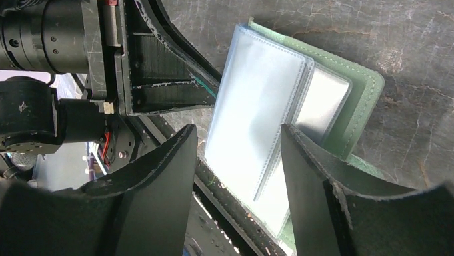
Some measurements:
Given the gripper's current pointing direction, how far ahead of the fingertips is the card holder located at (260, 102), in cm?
~1.9 cm
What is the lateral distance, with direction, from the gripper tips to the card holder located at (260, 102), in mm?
12 mm right
